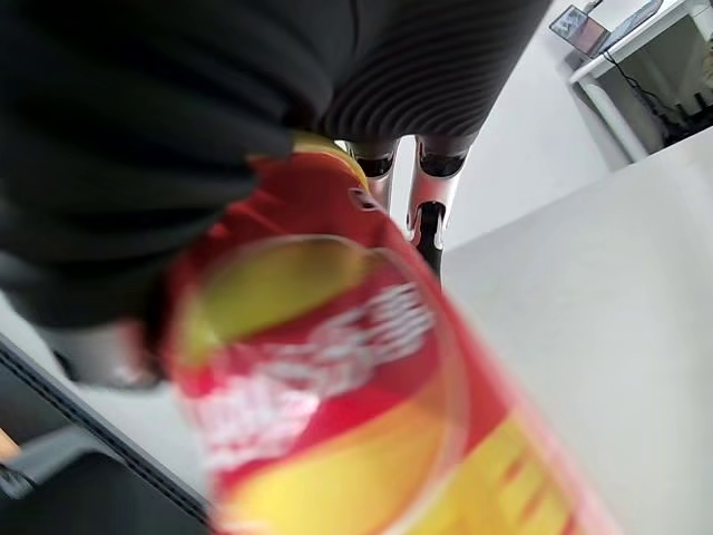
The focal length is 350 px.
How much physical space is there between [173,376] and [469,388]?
0.182 ft

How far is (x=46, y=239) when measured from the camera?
0.170 feet

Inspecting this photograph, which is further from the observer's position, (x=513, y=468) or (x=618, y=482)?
(x=618, y=482)

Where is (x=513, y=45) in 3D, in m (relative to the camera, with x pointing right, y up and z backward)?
(0.033, 0.045, -0.066)

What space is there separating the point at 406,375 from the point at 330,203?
1.44 inches

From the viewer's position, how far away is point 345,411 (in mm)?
63

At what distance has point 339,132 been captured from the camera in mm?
83

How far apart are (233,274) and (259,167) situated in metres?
0.021

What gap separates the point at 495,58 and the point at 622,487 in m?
0.227

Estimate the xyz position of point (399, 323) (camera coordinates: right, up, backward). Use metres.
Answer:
(0.011, -0.007, -0.066)

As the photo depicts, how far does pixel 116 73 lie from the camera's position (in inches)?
1.71

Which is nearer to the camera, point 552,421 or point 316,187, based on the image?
point 316,187

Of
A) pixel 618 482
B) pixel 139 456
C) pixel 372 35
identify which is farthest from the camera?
pixel 139 456

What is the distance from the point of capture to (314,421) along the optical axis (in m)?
0.063

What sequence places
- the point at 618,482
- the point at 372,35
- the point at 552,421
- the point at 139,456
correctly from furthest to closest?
the point at 139,456, the point at 552,421, the point at 618,482, the point at 372,35

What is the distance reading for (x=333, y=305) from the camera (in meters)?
0.064

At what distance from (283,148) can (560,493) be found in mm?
80

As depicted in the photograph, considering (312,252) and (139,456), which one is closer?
(312,252)

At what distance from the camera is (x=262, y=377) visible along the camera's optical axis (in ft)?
0.206

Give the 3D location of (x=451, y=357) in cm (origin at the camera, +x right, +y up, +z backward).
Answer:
(2.2, -1.4, -6.8)

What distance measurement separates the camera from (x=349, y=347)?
0.064 meters

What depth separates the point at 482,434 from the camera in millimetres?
64
